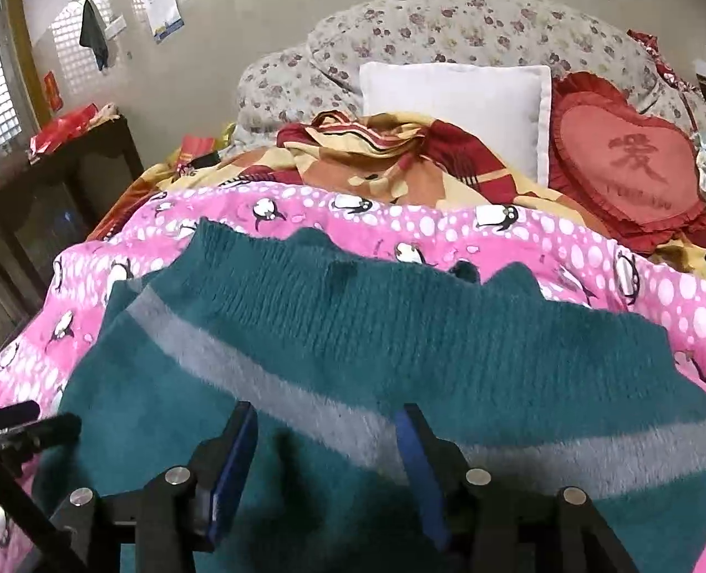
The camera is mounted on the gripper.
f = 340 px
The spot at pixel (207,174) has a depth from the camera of 57.6 centimeters.
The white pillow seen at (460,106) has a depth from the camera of 56.3 centimeters.
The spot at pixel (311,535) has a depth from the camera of 10.2 centimeters.
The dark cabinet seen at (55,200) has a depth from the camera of 155.5 centimeters.
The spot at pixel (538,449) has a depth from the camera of 10.8 centimeters.
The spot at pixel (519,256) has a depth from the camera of 31.2 centimeters.
